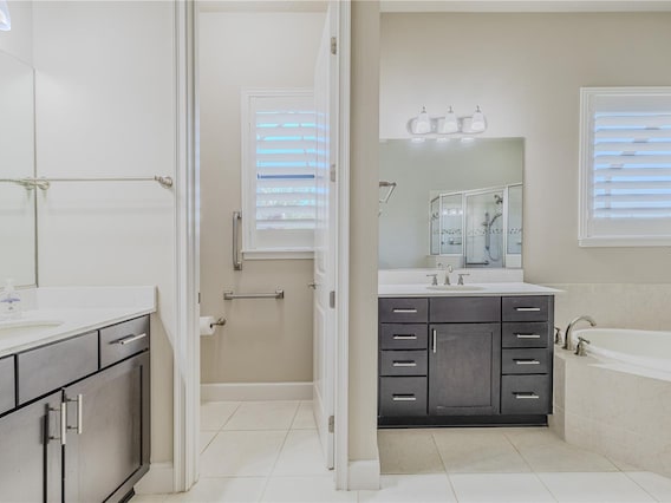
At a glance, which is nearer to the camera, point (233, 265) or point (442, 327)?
point (442, 327)

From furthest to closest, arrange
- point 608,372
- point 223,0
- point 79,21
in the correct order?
point 223,0 → point 608,372 → point 79,21

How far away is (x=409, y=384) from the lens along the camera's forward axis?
2.47m

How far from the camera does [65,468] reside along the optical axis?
1311mm

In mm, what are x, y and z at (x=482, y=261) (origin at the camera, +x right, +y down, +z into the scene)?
(1156, 80, 3050)

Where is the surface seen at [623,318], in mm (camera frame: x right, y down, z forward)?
(2231, 519, 3019)

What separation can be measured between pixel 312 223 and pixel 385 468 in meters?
1.67

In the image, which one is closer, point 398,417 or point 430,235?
point 398,417

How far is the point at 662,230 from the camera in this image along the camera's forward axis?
3056 mm

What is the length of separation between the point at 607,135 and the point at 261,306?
118 inches

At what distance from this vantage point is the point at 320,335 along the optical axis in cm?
234

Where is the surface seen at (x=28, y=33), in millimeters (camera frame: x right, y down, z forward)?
(-1384, -983, 1730)

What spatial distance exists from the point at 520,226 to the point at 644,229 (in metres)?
0.97

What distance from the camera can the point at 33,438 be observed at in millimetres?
1191

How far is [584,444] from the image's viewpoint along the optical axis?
2272 millimetres

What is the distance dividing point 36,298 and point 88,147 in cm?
73

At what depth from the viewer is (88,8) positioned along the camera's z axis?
175cm

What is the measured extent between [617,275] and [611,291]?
14 cm

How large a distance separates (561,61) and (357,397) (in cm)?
297

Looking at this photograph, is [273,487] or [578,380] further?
[578,380]

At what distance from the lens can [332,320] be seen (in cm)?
192

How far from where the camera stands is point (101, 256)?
1.79 meters

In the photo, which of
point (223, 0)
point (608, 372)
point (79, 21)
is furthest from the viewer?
point (223, 0)
